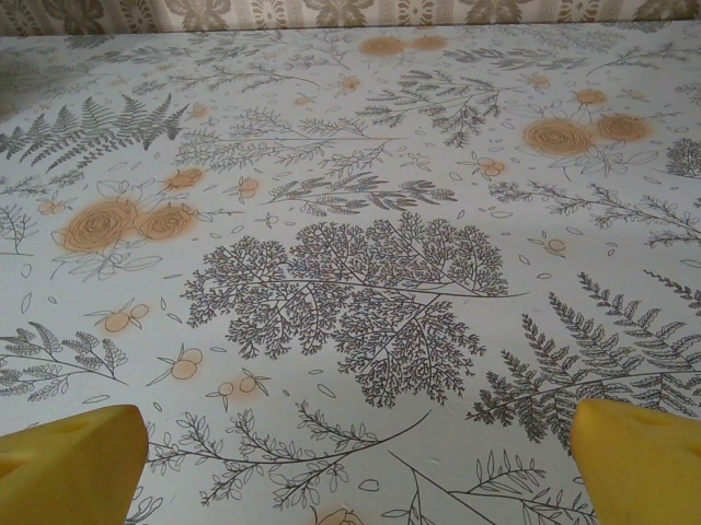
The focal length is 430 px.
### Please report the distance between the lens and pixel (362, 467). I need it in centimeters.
15.3 centimeters, roughly.

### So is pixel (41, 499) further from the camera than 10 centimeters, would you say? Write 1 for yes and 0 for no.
0

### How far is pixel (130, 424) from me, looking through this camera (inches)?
Around 3.5 inches.

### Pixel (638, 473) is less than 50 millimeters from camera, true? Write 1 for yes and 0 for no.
0

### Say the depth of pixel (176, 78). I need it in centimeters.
Its depth is about 36.6 centimeters.

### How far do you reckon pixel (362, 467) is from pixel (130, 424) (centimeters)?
It's about 9.0 centimeters.

